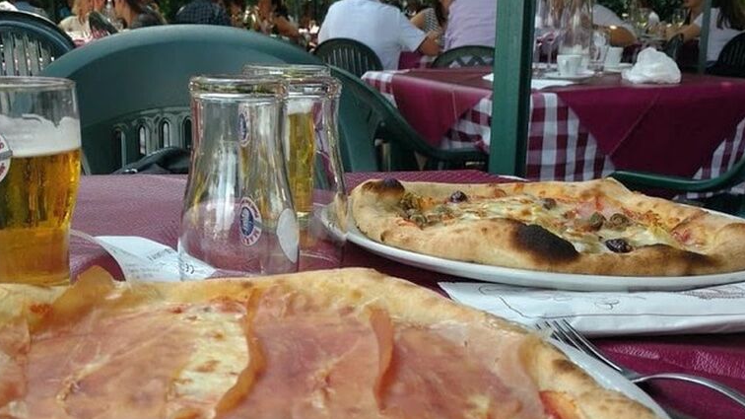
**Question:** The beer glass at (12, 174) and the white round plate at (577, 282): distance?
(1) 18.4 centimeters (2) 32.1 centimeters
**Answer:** (2)

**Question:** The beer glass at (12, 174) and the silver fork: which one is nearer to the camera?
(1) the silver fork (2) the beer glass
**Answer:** (1)

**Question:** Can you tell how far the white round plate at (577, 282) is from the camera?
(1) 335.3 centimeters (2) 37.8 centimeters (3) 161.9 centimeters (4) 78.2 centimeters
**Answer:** (4)

